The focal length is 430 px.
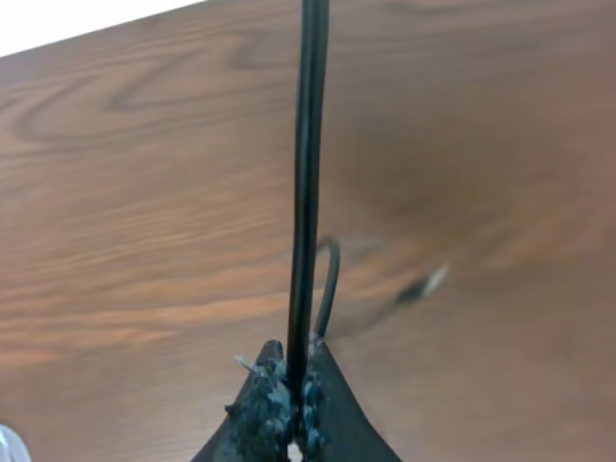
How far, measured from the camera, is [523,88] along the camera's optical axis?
39.7cm

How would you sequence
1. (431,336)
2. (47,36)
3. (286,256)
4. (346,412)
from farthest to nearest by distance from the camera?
1. (47,36)
2. (286,256)
3. (431,336)
4. (346,412)

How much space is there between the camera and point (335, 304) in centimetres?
35.4

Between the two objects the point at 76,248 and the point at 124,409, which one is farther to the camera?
the point at 76,248

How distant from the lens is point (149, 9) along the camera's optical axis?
45.1 centimetres

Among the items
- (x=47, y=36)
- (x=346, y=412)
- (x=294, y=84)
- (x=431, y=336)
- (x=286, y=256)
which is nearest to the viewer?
(x=346, y=412)

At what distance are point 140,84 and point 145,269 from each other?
0.645 ft

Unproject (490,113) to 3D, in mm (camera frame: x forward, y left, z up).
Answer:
(392, -162, 104)

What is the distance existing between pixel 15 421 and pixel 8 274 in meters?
0.129

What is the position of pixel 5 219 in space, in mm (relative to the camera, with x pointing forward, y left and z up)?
(403, 295, 12)

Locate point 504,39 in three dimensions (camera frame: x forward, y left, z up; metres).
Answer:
(0.413, -0.185, 0.180)

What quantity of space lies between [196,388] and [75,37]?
39.7cm

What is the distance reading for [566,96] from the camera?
392mm

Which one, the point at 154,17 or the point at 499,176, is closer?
the point at 499,176

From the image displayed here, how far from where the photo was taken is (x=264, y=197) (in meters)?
0.386

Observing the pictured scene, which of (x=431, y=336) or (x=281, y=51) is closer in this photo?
(x=431, y=336)

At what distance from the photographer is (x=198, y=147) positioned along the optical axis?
0.407 m

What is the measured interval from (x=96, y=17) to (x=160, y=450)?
43.1 cm

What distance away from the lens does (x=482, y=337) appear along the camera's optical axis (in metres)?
0.338

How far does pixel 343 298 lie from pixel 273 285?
0.060 meters

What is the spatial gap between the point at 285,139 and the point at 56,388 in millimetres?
294

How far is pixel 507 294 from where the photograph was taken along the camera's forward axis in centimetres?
34.6

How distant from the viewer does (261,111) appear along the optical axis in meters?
0.413
